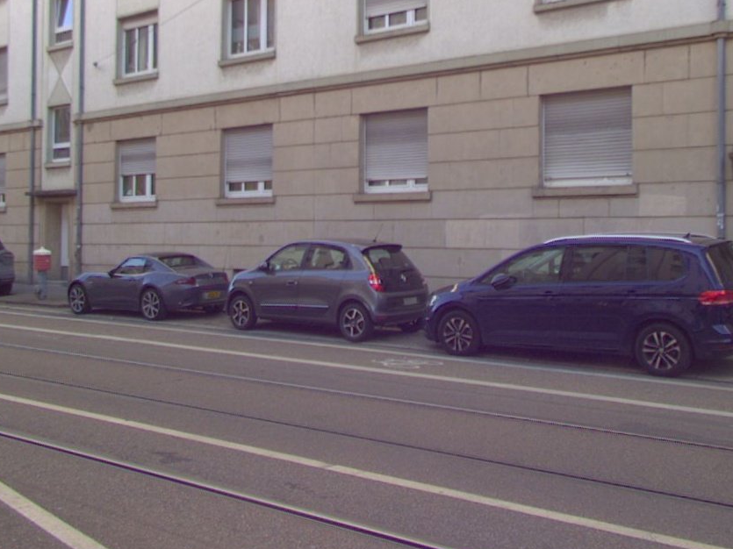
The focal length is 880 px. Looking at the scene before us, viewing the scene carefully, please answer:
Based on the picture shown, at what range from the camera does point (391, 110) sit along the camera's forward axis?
1749cm

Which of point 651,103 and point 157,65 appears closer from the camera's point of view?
point 651,103

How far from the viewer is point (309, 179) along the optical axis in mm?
18877

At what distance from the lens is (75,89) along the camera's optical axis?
24.2 m

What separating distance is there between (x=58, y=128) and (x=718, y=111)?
1927cm

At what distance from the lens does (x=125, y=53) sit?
2325 cm

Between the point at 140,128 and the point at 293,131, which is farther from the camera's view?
the point at 140,128

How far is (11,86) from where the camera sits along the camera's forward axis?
1032 inches

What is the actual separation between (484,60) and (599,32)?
220 cm

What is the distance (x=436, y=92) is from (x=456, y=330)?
628 cm

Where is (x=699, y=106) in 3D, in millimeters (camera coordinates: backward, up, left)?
(-13861, 2606, -5287)

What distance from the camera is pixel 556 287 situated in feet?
36.6

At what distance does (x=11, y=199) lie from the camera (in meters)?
26.2

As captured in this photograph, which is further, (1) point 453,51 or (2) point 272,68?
(2) point 272,68

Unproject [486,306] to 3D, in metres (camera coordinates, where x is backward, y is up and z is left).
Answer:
(-11.81, -0.40, -1.60)

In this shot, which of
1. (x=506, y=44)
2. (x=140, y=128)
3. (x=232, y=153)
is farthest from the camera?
(x=140, y=128)

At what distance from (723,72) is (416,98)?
19.1 feet

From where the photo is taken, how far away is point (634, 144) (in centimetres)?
1459

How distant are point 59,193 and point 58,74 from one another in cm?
335

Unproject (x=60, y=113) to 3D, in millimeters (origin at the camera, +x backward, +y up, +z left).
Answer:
(-25962, 4698, 9217)

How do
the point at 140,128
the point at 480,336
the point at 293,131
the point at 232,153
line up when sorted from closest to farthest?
the point at 480,336 → the point at 293,131 → the point at 232,153 → the point at 140,128

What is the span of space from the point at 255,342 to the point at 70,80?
1431 centimetres

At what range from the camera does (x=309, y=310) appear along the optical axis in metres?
14.0
